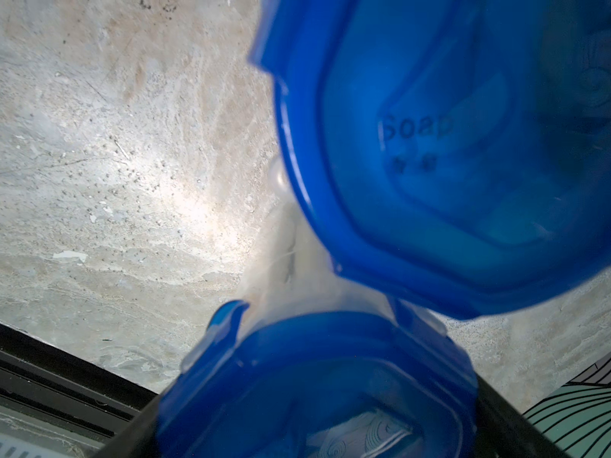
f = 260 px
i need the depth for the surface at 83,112 6.7 inches
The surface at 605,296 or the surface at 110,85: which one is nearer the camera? the surface at 110,85
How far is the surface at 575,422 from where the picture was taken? 12.2 inches
